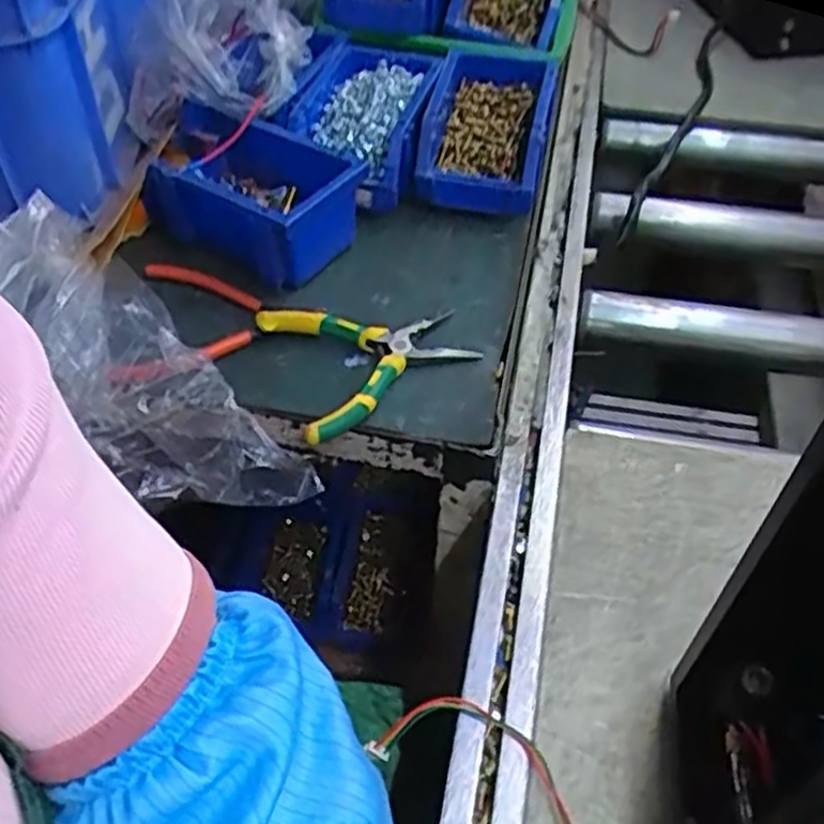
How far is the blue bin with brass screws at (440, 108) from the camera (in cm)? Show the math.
Edges: (497, 56), (469, 212)
True span ~ 14.3 cm
Span in pixels = sqrt((497 - 469)**2 + (212 - 56)**2) = 158 px
Focal length ~ 790 px
Distance = focal length * true span / span in pixels = 790 * 14.3 / 158 = 71.5 cm
